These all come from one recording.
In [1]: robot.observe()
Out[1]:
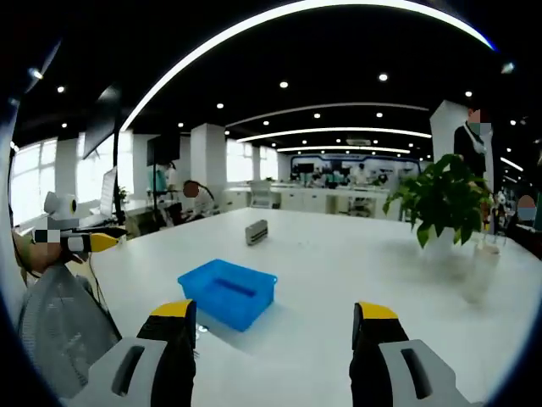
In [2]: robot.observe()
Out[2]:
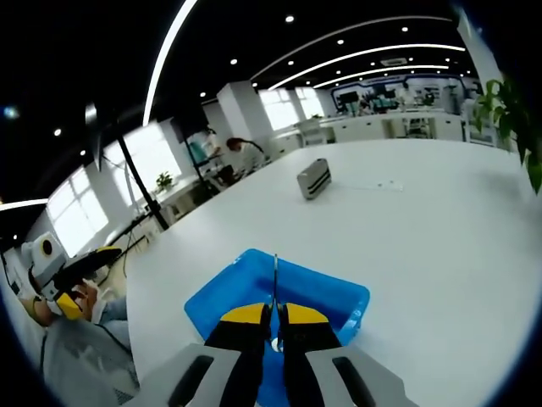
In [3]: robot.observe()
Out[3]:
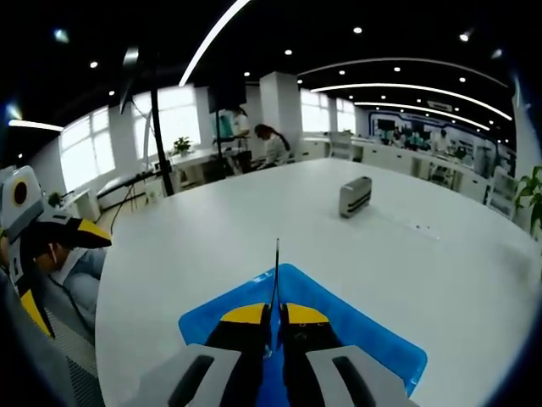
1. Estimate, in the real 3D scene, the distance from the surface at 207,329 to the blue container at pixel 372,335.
136 mm
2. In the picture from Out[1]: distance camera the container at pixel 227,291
350 mm
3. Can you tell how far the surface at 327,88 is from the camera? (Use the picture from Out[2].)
5308 mm
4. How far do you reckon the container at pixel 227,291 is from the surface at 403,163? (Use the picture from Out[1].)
5796 mm
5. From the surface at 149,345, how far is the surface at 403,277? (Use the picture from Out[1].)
508 mm
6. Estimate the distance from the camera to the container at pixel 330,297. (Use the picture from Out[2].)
155 mm
